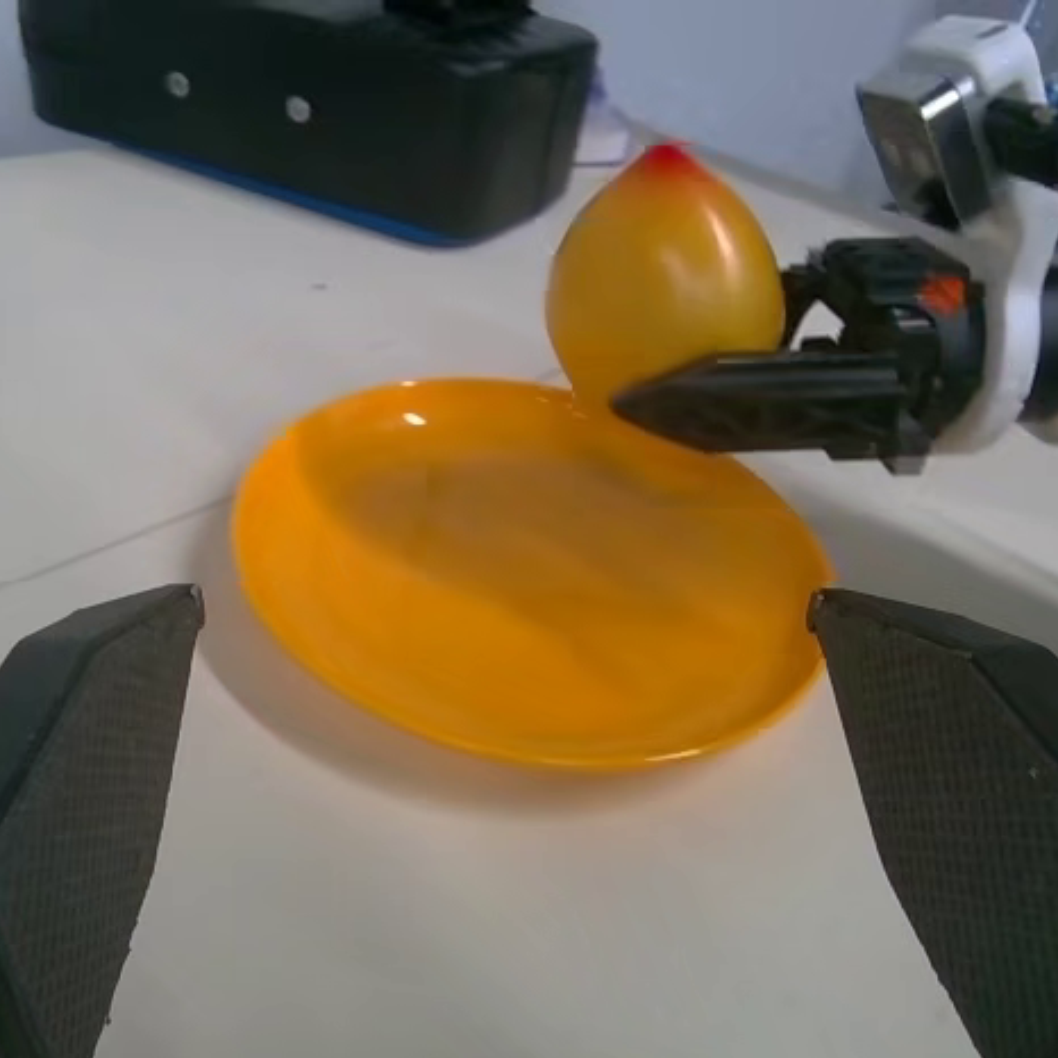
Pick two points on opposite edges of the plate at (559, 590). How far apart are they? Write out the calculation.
True span ~ 18.4 cm
Endpoints: (253, 467), (803, 689)
Span in pixels = sqrt((803 - 253)**2 + (689 - 467)**2) = 593 px
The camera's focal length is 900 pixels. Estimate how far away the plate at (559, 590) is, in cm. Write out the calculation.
Distance from the camera = focal length * true span / span in pixels = 900 * 18.4 / 593 = 27.9 cm
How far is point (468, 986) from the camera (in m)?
0.19
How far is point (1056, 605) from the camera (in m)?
0.32
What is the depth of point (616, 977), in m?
0.20
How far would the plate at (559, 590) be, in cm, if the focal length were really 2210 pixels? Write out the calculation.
Distance from the camera = focal length * true span / span in pixels = 2210 * 18.4 / 593 = 68.6 cm
